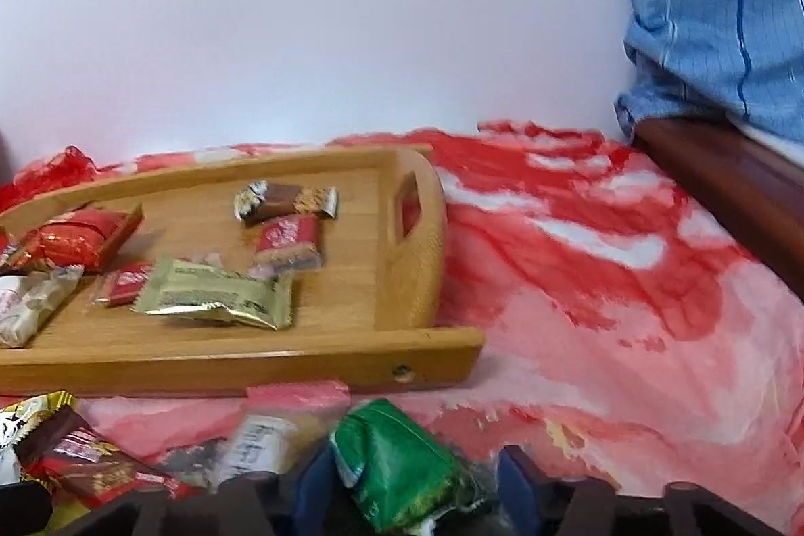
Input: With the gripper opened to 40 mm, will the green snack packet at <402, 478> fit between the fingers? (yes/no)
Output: yes
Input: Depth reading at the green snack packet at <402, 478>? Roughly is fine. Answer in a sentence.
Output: It's about 133 mm away.
